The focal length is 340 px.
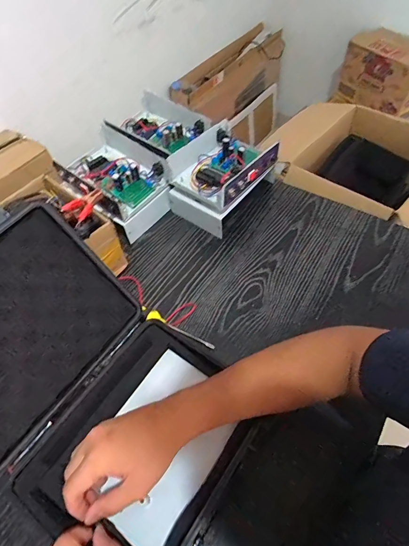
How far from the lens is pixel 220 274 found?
26.98 inches

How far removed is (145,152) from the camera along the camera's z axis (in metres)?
0.728

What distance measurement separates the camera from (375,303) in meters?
0.632

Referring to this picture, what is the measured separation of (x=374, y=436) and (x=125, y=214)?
576mm

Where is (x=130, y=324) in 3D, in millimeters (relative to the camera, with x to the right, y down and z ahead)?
(-111, 78, 509)

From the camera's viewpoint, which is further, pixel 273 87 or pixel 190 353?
pixel 273 87

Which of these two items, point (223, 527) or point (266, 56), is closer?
point (223, 527)

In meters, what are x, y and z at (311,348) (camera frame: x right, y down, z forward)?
(0.137, 0.096, 0.431)

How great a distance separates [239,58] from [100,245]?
152.3 centimetres

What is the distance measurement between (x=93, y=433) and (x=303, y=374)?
0.247 meters

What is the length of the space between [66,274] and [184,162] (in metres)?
0.459

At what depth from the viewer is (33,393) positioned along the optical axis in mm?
445

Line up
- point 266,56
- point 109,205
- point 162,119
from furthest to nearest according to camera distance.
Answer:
point 266,56 → point 162,119 → point 109,205

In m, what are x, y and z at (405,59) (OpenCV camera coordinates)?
(0.858, -0.912, 1.440)

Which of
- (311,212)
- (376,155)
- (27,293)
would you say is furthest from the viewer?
(376,155)

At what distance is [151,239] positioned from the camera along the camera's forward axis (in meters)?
0.759

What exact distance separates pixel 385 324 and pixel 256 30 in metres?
1.767

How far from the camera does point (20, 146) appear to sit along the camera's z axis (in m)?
0.962

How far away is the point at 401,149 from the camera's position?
941 mm

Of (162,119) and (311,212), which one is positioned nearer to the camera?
(311,212)

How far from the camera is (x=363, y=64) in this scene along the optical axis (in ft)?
5.223

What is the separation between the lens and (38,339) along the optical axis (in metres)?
0.454

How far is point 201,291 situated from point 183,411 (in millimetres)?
306
